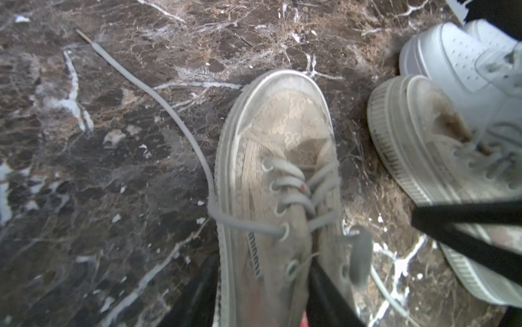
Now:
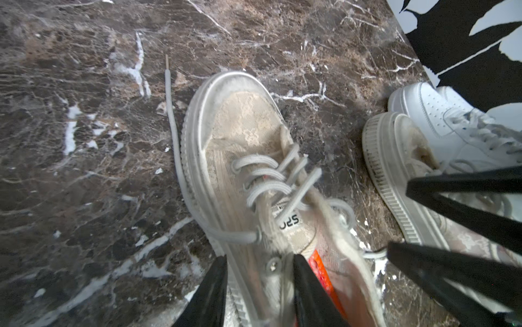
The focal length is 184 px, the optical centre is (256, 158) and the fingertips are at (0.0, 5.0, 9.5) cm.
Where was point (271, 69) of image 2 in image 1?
[242, 54]
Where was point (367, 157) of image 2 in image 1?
[375, 139]
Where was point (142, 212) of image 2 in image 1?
[103, 271]
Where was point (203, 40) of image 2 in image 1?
[150, 39]
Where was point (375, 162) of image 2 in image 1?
[386, 144]
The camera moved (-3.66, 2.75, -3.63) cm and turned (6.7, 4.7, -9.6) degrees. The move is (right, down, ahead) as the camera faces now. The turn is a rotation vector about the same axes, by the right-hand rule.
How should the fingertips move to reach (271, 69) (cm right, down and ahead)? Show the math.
Match in image 1: (242, 54)
Lens distortion: small
Corrected for the turn = (242, 54) rotated by (-6.7, -4.7, 9.6) degrees = (243, 78)
Parallax in x = 243 - 271 = -28 px
Pixels from centre = 243 - 256 = -13 px
Depth = (focal length * move right - pixels from centre * move ahead) / parallax = (184 * (-3.66) - (-13) * (-3.63)) / (-28) = (-673.44 - 47.19) / (-28) = -720.63 / (-28) = 25.7 cm
Right of the camera: about 2.1 cm
Down from the camera: about -11.7 cm
From the fingertips = (right, down, depth) - fingertips = (2.1, -11.7, 25.7) - (0.0, 5.0, 9.5) = (2.1, -16.7, 16.2) cm
Is that point where the fingertips would close? no
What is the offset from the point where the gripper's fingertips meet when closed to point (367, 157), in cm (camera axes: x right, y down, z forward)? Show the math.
Match in image 1: (375, 139)
Lens distortion: small
Corrected for the turn = (375, 139) rotated by (-6.7, -4.7, 9.6) degrees = (354, 179)
Parallax in y = 179 - 157 = 22 px
Pixels from centre = 179 - 158 = 21 px
Depth = (focal length * move down - pixels from centre * move ahead) / parallax = (184 * 2.75 - 21 * (-3.63)) / 22 = (506 - (-76.23)) / 22 = 582.23 / 22 = 26.5 cm
Right of the camera = (x - centre x) * depth / focal length = (367 - 256) * 26.5 / 184 = 16.0 cm
Down from the camera = (y - centre y) * depth / focal length = (157 - 158) * 26.5 / 184 = -0.1 cm
From the fingertips = (right, down, depth) - fingertips = (16.0, -0.1, 26.5) - (0.0, 5.0, 9.5) = (16.0, -5.1, 17.0) cm
Is that point where the fingertips would close? no
